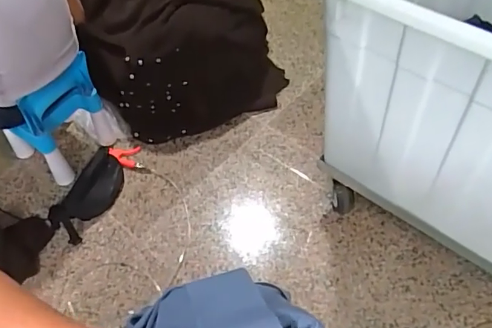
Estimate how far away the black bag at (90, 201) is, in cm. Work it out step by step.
Edges: (113, 156), (54, 228)
Physical span ≈ 30.5 cm
Apparent span = √((113 − 54)² + (228 − 156)²) = 93 px
Focal length ≈ 460 px
Distance from the camera = focal length × physical span / apparent span = 460 × 30.5 / 93 = 150.9 cm
